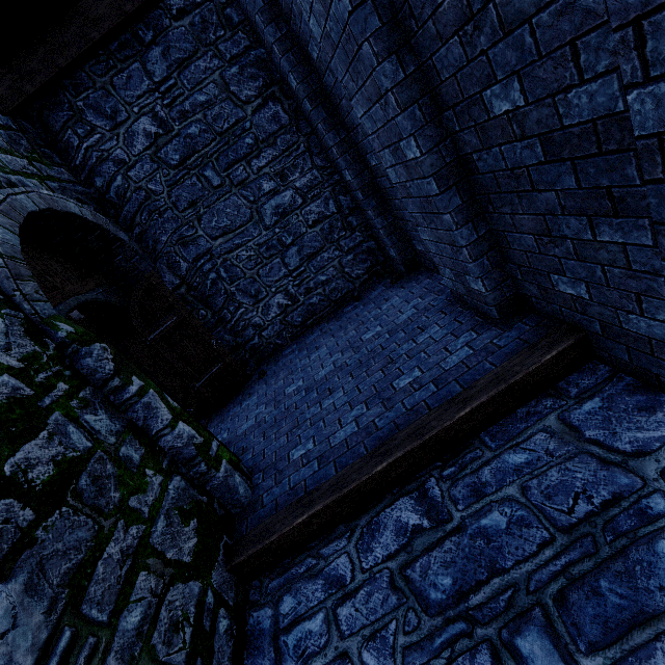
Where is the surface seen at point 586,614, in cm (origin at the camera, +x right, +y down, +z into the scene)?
(141, 156, 184)

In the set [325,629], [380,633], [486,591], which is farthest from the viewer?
[325,629]

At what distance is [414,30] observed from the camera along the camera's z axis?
8.02 feet

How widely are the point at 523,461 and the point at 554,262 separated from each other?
5.32ft

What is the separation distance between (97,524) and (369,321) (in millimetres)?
4245

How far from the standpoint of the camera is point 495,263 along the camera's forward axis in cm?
334

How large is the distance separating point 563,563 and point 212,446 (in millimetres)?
3259

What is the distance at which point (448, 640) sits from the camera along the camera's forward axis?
209cm

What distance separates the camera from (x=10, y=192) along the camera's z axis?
11.9 feet

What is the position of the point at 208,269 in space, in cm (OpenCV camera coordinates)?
(-230, -117, 616)

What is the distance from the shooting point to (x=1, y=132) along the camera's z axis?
4379mm

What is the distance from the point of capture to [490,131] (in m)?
2.38

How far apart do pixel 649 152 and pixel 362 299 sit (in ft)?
17.4

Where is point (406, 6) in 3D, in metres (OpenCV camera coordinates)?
(0.53, -2.31, 2.36)

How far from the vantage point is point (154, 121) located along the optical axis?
17.2 feet

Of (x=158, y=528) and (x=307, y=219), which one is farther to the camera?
(x=307, y=219)

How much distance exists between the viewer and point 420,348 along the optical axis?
4145 mm

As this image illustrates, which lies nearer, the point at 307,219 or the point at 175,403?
the point at 175,403

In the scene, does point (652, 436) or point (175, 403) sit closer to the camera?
point (652, 436)

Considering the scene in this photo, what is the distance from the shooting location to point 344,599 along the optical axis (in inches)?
104

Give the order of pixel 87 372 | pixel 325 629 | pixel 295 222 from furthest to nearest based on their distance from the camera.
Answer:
pixel 295 222, pixel 87 372, pixel 325 629

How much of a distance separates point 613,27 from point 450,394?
2702mm

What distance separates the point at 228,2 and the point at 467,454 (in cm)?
684
